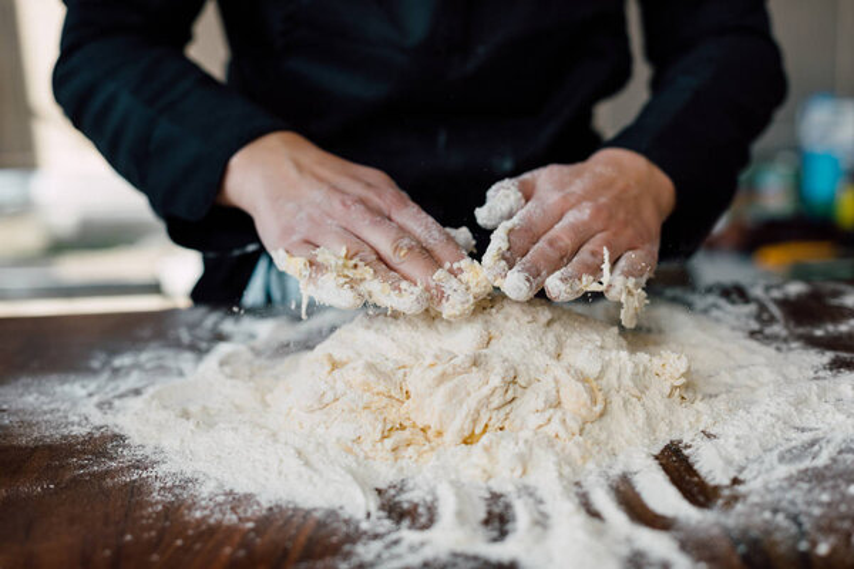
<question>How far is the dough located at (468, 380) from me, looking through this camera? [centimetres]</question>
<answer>77.0</answer>
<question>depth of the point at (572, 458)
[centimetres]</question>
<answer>73.1</answer>
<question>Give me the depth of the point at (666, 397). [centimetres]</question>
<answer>79.3</answer>
